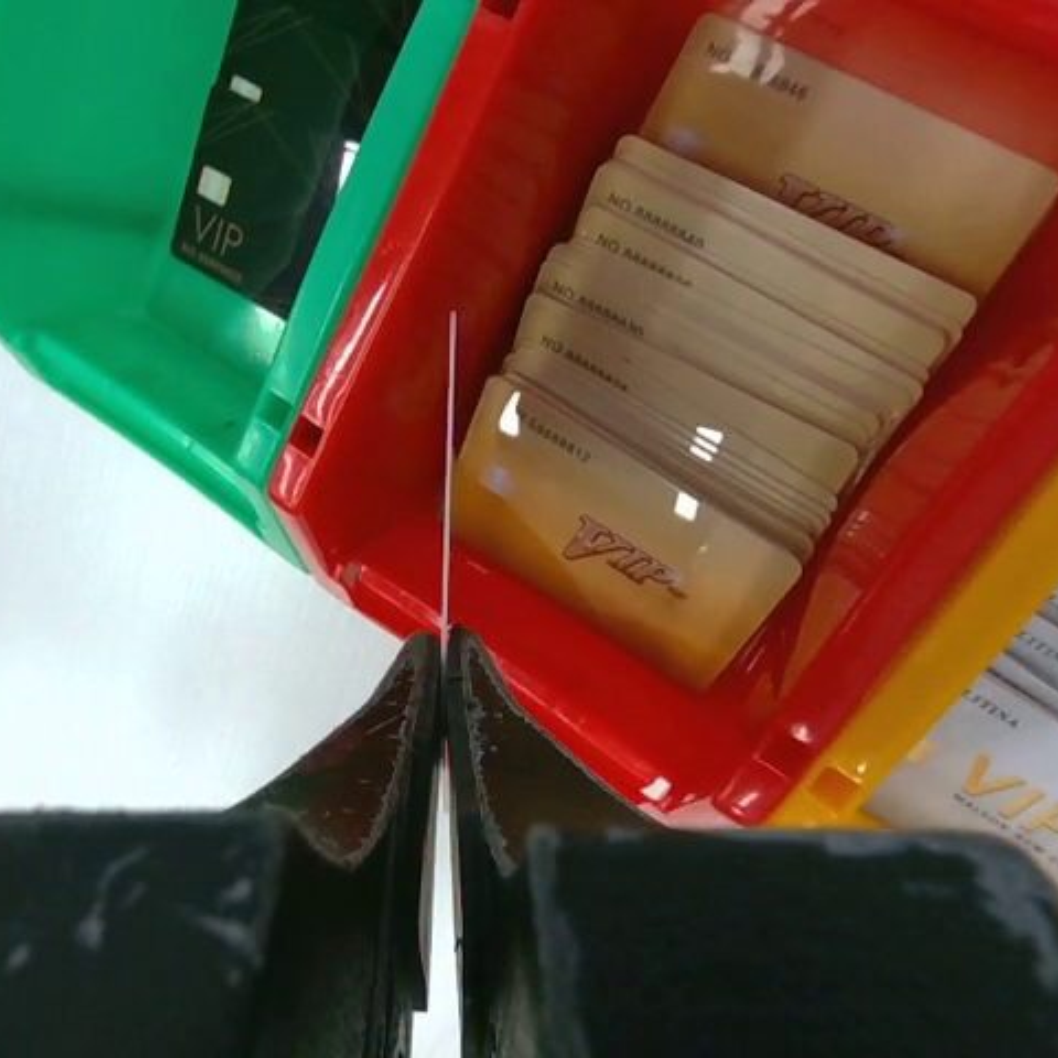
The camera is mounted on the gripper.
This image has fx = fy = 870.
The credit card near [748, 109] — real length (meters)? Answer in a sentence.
The estimated length of the credit card near [748, 109] is 0.083 m.
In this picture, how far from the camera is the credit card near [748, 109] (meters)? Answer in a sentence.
Relative to the camera, the credit card near [748, 109] sits at a depth of 0.189 m.
